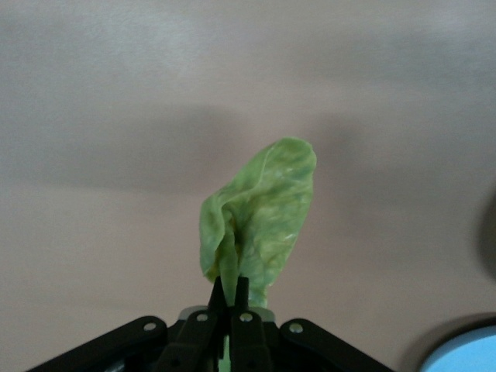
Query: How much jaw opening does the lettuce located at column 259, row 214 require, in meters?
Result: 0.052 meters
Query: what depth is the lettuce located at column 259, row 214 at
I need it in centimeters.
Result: 15.8 centimeters
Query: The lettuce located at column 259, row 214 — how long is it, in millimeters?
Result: 82 millimeters
